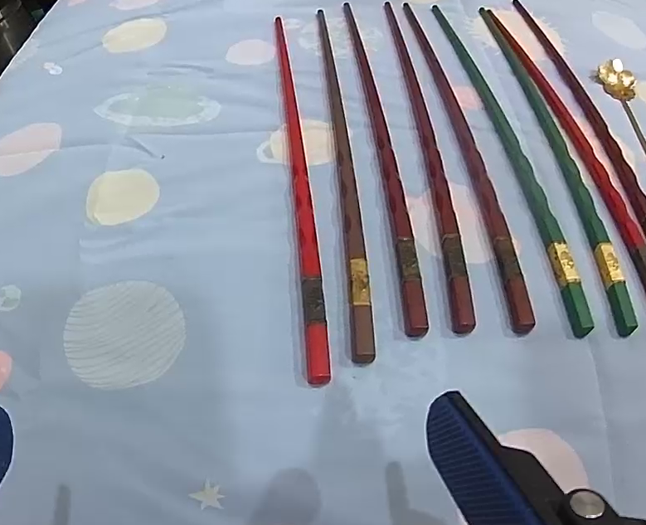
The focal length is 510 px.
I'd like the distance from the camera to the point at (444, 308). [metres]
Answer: 0.182 m.
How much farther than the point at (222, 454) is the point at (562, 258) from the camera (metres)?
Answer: 0.036 m.
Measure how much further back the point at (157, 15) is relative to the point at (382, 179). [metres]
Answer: 0.099 m.
